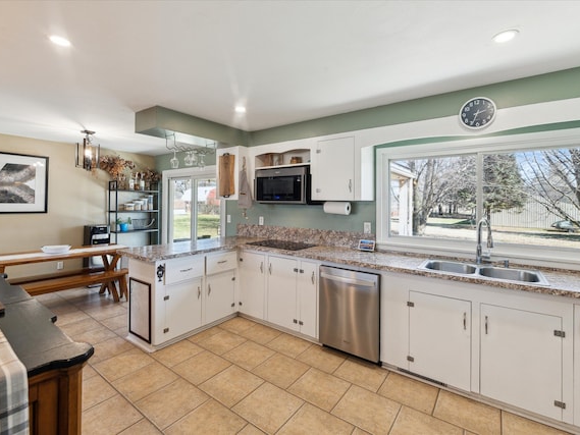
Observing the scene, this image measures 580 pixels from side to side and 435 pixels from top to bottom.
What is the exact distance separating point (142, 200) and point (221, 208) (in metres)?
2.28

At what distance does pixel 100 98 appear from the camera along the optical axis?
2869 mm

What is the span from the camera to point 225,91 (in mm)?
2673

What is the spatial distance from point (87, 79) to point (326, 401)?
320 cm

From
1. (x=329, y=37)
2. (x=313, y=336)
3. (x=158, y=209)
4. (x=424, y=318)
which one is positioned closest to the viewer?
(x=329, y=37)

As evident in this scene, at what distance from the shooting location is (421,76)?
2326mm

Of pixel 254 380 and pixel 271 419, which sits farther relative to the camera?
pixel 254 380

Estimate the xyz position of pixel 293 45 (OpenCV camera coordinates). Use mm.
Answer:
(23, -1140, 1911)

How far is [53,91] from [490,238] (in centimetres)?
413

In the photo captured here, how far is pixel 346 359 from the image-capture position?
2.66 m

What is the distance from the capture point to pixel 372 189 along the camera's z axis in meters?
3.08

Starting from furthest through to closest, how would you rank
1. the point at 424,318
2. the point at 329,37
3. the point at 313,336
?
the point at 313,336
the point at 424,318
the point at 329,37

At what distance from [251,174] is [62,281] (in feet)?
9.01

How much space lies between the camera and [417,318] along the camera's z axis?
230 cm

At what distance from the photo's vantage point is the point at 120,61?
7.06ft

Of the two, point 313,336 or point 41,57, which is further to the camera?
point 313,336

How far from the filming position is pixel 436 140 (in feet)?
9.09

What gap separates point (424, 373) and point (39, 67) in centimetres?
385

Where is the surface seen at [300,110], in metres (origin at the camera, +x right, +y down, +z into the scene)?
(0.12, -1.19, 3.21)

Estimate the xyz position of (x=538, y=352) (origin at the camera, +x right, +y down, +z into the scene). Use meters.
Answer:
(1.62, 0.88, 1.84)

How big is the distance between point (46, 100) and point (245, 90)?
207cm

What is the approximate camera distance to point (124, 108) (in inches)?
124
